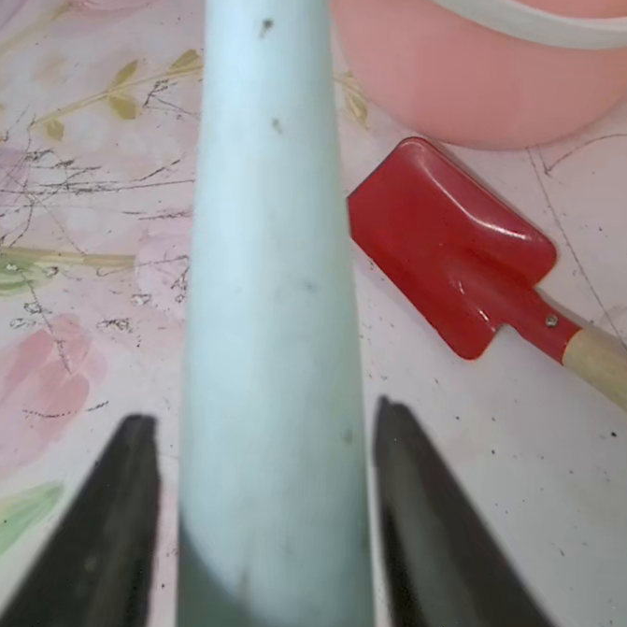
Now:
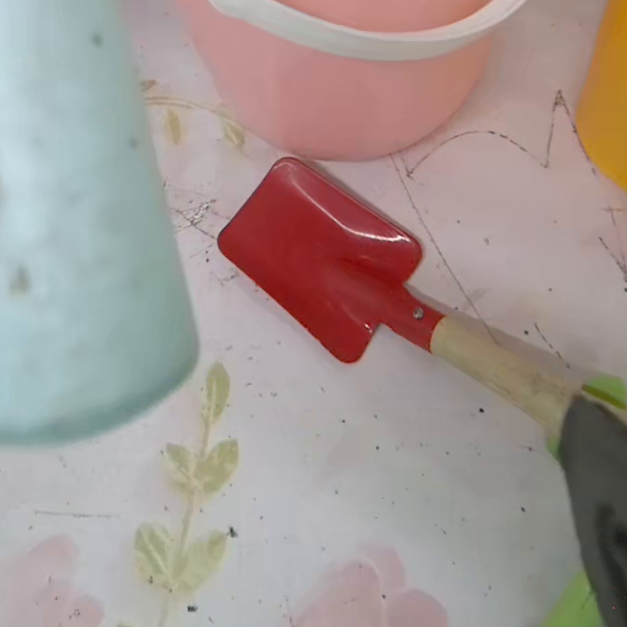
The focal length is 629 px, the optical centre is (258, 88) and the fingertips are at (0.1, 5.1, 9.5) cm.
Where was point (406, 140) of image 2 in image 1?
[547, 134]
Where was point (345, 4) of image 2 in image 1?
out of view
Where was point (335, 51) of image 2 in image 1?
[504, 31]
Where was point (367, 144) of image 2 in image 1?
[505, 133]
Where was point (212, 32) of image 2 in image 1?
out of view
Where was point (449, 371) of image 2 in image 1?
[582, 387]
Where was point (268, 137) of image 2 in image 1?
[395, 113]
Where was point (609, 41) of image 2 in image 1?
out of view
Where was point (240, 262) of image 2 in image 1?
[356, 236]
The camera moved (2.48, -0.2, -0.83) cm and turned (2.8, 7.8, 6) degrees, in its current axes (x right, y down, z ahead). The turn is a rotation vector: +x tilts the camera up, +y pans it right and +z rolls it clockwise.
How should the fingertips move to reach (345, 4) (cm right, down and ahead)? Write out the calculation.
Same point in image 1: out of view, so can't triangulate
Depth by eye ≈ 23.6 cm
Right of the camera ≈ 3.3 cm
Down from the camera ≈ -2.9 cm
From the fingertips = (right, down, depth) - fingertips = (3.3, -2.9, 23.6) - (0.1, 5.1, 9.5) = (3.2, -8.0, 14.1) cm
Between the fingers? no
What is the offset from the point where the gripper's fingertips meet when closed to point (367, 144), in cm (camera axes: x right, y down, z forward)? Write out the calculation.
Same point in image 1: (505, 133)
Lens distortion: small
Without the rotation = (505, 133) rotated by (-2.8, -7.8, -6) degrees = (416, 141)
Shift in x = 416 - 367 = 49 px
Pixels from centre = 416 - 258 = 158 px
Depth = (focal length · move right - pixels from centre · move ahead) / shift = (629 · 2.48 - 158 · (-0.83)) / 49 = (1559.92 - (-131.14)) / 49 = 1691.06 / 49 = 34.5 cm
Right of the camera ≈ 6.0 cm
Down from the camera ≈ 2.9 cm
From the fingertips = (right, down, depth) - fingertips = (6.0, 2.9, 34.5) - (0.1, 5.1, 9.5) = (5.9, -2.2, 25.0) cm
Between the fingers? no
